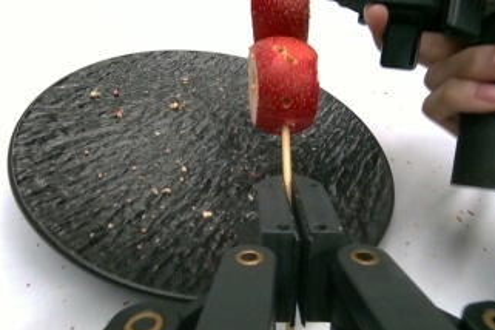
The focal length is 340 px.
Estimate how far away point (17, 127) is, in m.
0.17
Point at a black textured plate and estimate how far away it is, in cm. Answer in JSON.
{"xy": [141, 161], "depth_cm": 18.5}
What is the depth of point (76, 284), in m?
0.14
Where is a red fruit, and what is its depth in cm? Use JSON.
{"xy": [282, 76], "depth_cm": 9.5}
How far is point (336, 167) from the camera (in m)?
0.21
